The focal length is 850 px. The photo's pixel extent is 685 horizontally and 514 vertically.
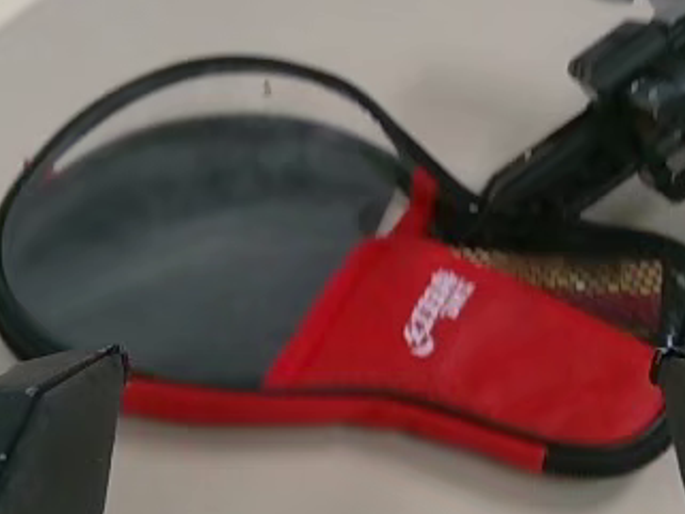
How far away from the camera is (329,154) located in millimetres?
380

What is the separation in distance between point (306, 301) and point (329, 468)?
0.07 metres

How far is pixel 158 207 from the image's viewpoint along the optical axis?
365mm

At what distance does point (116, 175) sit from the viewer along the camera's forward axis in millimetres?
383

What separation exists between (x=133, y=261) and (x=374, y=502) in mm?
151

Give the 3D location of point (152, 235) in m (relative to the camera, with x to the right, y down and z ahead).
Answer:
(-0.079, -0.009, 0.350)

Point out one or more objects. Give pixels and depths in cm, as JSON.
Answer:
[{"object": "red panel", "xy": [464, 346], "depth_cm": 27.7}]

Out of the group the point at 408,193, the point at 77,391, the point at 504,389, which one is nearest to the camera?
the point at 77,391

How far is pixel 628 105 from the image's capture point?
0.930ft

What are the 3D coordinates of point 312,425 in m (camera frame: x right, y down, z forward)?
(-0.010, 0.054, 0.268)

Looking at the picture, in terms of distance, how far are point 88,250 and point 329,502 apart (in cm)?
15.9

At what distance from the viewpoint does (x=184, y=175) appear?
1.247 ft

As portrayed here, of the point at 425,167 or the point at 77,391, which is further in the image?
the point at 425,167

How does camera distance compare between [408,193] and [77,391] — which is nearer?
[77,391]

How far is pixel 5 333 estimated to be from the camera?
0.31 meters

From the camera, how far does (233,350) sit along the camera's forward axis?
0.965ft

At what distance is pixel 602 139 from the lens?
0.30 meters

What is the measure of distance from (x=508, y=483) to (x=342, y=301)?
9.2 centimetres
